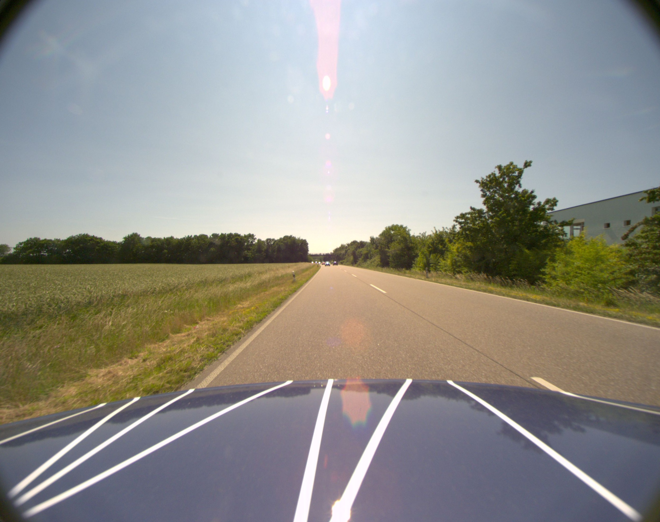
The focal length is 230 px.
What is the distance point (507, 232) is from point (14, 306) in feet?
72.9

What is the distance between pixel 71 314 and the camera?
22.5 feet

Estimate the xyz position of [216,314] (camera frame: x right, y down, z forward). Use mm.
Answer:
(-4316, 1903, 8728)

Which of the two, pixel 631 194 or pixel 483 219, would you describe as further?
pixel 631 194

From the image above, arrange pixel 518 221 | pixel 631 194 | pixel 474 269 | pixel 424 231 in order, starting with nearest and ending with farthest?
pixel 518 221 < pixel 474 269 < pixel 631 194 < pixel 424 231

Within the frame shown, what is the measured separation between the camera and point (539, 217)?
1435 centimetres

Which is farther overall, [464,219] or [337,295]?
[464,219]

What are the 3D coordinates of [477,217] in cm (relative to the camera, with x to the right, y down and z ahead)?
(1011, -318, 1608)

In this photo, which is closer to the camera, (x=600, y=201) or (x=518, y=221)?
(x=518, y=221)

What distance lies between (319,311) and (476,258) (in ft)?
49.0

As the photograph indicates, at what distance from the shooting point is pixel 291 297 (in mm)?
10941

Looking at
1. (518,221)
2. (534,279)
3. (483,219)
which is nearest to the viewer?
(534,279)

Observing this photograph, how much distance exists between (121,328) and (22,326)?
8.39 feet

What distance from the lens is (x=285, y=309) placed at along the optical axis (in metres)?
8.33

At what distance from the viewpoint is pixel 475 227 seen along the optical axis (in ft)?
55.1

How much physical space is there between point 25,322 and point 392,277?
785 inches

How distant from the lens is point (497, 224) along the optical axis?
14985mm

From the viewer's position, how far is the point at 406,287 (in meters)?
13.4

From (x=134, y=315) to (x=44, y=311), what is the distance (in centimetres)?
199

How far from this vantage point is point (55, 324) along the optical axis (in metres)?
6.67

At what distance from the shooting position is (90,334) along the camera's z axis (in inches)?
221

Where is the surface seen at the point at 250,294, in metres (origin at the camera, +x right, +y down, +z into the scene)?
(-4.18, 1.60, 11.94)

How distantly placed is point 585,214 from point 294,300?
3236cm
